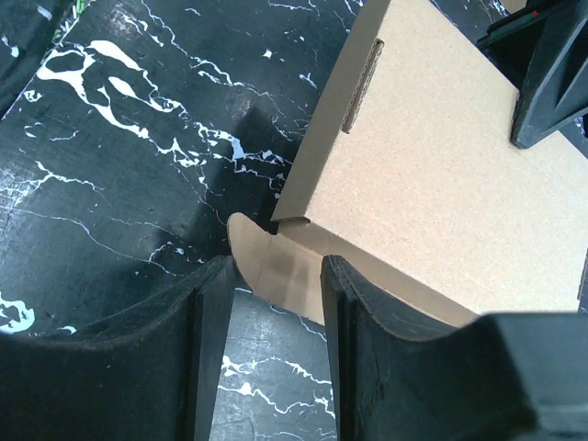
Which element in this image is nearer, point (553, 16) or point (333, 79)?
point (333, 79)

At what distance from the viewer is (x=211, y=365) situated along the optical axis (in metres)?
0.116

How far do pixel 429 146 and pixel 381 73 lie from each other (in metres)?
0.040

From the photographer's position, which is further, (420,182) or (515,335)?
(420,182)

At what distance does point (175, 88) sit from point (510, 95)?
0.636ft

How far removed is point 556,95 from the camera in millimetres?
207

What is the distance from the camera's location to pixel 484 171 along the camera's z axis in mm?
186

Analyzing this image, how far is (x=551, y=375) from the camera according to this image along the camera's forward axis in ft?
0.101

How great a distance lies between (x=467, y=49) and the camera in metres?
0.186

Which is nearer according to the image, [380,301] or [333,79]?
[380,301]

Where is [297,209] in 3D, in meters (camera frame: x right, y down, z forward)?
(0.001, -0.006, 0.146)

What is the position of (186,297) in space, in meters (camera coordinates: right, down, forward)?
(-0.029, 0.020, 0.099)

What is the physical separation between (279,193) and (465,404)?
208 mm

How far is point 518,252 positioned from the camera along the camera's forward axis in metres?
0.193

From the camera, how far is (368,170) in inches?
5.98

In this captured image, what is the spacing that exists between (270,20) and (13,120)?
0.557ft

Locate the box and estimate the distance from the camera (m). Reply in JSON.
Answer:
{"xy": [441, 184], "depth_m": 0.171}

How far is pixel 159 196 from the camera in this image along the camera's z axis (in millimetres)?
204
